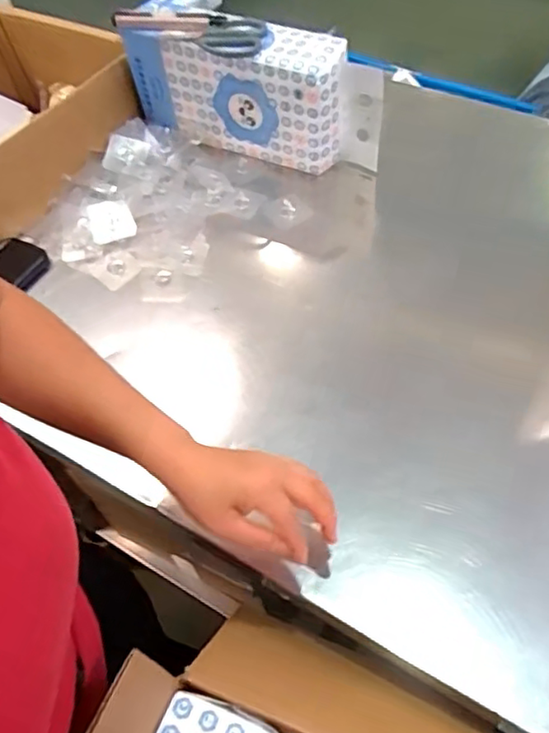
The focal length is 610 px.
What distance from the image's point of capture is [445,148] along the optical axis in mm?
1003

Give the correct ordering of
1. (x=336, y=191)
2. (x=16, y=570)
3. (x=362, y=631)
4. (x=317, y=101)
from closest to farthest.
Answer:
(x=16, y=570) → (x=362, y=631) → (x=317, y=101) → (x=336, y=191)

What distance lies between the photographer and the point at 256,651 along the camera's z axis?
1.803 feet

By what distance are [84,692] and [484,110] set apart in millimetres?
948

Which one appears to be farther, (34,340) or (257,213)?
(257,213)

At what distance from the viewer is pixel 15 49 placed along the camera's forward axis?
3.612 ft

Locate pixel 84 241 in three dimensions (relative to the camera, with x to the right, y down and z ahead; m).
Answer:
(-0.254, -0.168, 0.822)

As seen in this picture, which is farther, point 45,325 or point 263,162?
point 263,162

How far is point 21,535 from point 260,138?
0.72 meters

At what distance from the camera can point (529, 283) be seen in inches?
40.33

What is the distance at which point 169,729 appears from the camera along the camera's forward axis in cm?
48.0

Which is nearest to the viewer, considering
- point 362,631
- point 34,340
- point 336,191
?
point 34,340

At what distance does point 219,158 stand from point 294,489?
1.993 feet

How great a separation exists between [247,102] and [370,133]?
175mm

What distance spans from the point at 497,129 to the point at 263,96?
1.295 ft

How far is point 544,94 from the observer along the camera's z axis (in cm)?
169.4

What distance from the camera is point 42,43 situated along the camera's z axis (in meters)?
1.08

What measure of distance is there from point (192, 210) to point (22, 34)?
0.54 metres

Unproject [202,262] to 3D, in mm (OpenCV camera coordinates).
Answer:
(-95, -137, 802)

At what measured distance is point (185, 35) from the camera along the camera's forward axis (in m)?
0.81

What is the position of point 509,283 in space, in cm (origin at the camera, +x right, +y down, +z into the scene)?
(40.3, -14.3, 103.2)

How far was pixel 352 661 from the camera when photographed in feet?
1.89

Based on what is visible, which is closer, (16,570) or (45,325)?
(16,570)
